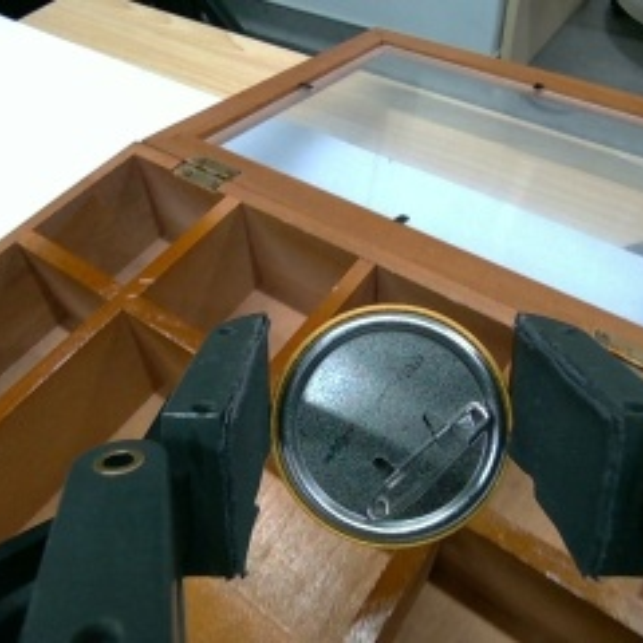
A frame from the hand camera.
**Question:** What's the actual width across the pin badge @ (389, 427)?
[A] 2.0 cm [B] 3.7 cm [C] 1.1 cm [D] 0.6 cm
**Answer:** [B] 3.7 cm

